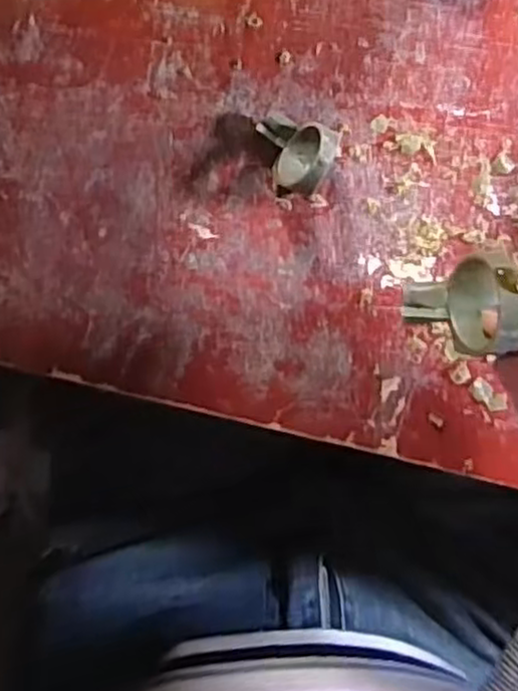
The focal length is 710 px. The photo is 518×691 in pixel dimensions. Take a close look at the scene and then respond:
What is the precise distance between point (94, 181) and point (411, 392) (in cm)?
13.9

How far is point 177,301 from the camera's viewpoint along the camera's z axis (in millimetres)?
262

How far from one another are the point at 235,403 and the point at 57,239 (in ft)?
0.285

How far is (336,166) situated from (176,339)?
86 millimetres

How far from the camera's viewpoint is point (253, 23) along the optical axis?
246 mm

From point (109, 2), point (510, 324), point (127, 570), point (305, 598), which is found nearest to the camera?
point (510, 324)

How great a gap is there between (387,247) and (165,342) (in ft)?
0.289

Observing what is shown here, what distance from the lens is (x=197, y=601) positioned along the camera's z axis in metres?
0.404

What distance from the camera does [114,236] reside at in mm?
259

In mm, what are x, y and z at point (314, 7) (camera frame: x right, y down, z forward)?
(21, -128, 246)

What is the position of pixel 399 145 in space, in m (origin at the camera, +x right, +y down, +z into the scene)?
(0.053, -0.075, 0.254)

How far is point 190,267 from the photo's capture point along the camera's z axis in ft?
0.854

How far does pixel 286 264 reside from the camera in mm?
260

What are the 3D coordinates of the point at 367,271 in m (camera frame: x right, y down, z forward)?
(0.040, -0.028, 0.262)

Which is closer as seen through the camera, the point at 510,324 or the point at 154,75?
the point at 510,324

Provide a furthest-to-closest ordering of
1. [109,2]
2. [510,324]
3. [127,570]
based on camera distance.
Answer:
1. [127,570]
2. [109,2]
3. [510,324]

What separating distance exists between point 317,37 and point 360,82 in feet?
0.078

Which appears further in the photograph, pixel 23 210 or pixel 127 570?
pixel 127 570

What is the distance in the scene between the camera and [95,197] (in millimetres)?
256

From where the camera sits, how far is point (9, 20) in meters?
0.246

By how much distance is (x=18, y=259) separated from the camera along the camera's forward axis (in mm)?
259

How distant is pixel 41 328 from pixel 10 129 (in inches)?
2.86
